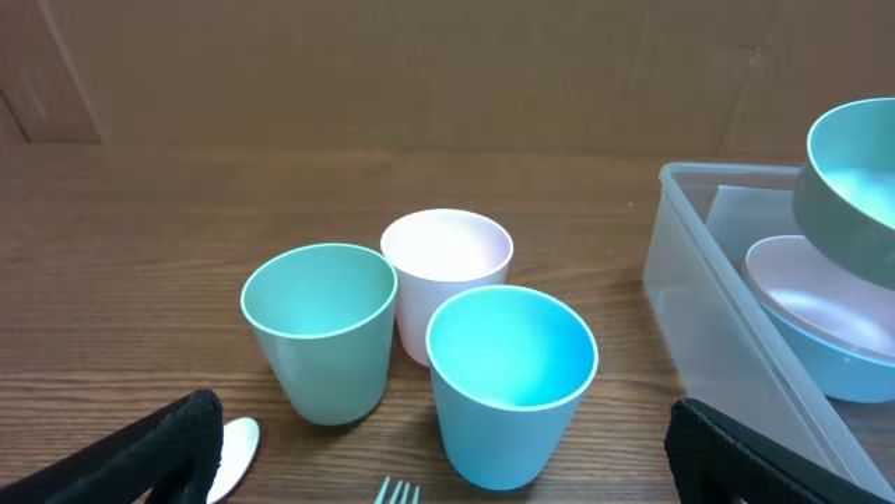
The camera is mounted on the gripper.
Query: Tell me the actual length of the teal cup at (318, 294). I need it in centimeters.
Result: Probably 9.9cm.
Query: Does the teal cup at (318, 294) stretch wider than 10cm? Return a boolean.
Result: False
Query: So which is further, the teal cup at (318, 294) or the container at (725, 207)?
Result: The farther one is the container.
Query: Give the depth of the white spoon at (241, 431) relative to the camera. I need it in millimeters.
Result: About 249mm.
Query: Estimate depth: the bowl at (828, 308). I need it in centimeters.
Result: 33.1cm.
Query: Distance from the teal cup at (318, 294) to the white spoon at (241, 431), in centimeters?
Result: Roughly 8.6cm in a straight line.
